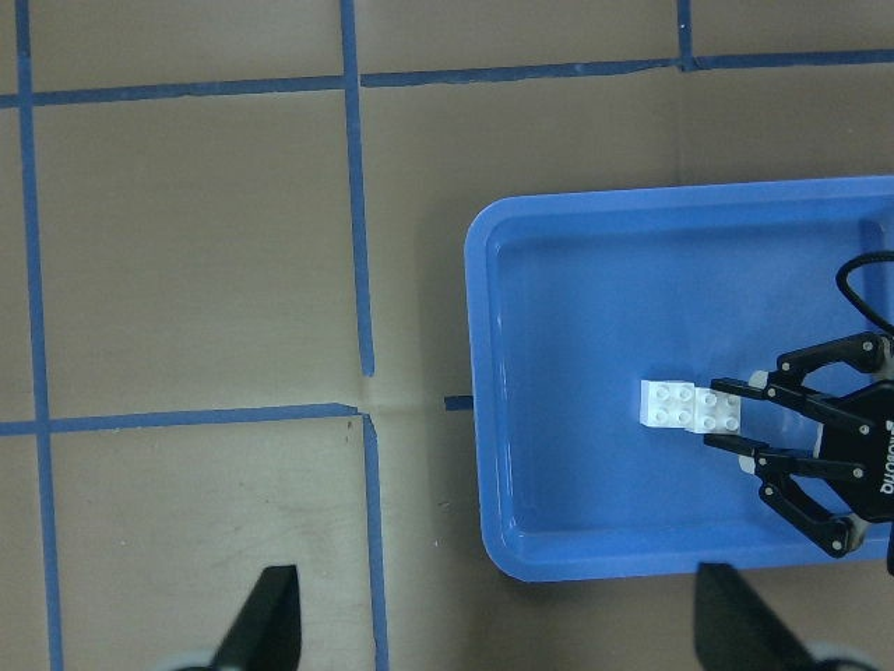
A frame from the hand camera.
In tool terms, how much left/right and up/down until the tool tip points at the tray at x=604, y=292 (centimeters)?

10.0 centimeters to the right, 5.7 centimeters up

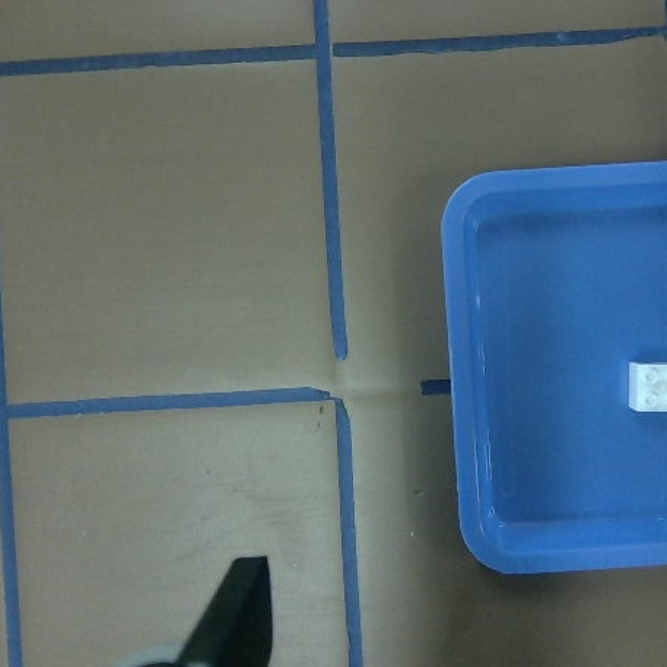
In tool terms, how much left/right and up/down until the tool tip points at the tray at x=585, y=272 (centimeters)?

9.8 centimeters to the right, 5.7 centimeters up

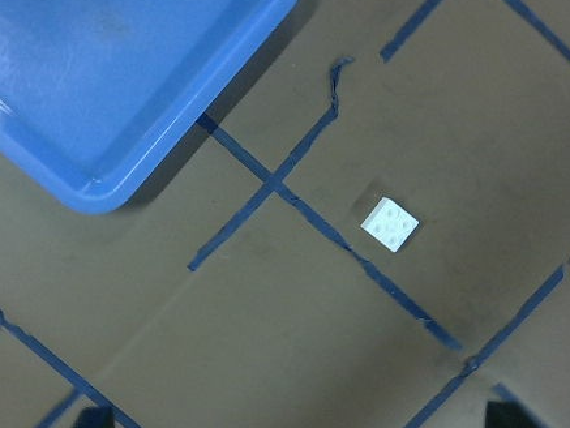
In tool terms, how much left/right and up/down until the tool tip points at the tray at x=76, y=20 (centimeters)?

15.4 centimeters to the left, 17.2 centimeters up

